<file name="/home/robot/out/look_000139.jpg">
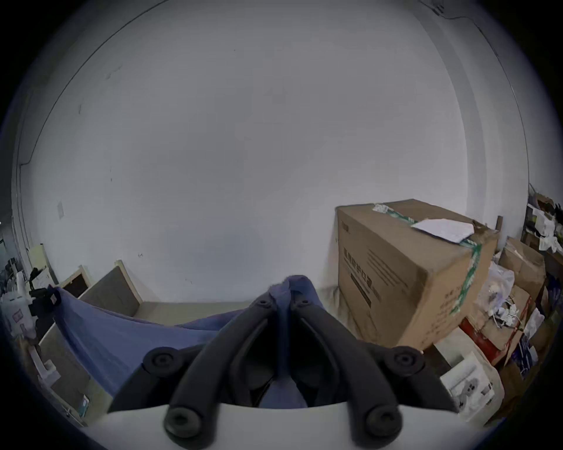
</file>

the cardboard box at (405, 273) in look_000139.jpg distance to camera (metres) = 0.337
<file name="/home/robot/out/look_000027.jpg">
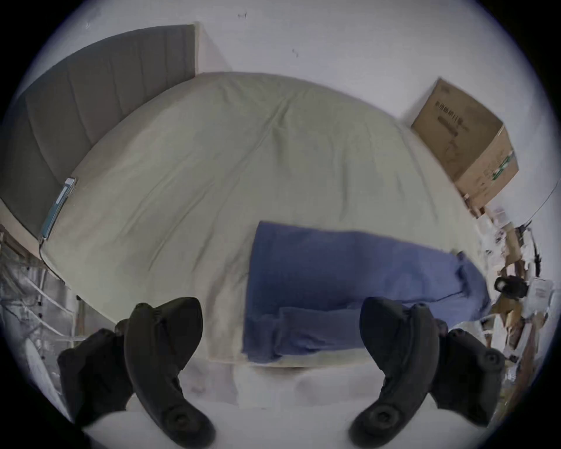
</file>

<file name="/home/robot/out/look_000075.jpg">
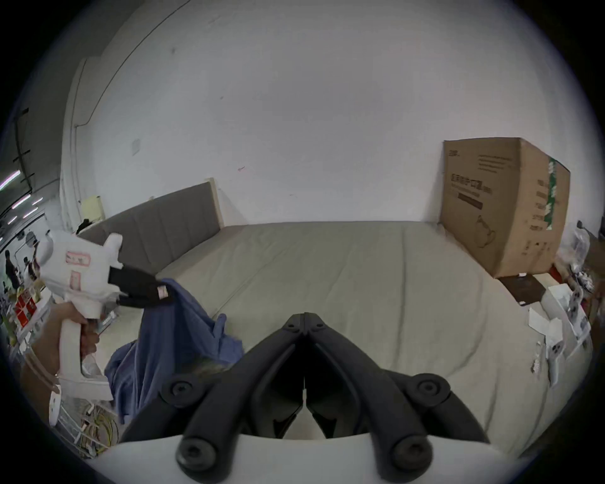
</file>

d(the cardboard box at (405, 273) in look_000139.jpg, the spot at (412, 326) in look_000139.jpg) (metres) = 0.165
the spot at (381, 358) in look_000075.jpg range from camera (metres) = 0.289
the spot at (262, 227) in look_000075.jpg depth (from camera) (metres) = 1.120
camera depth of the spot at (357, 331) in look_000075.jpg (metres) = 0.364
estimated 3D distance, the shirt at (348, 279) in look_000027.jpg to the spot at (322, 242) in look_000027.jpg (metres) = 0.061
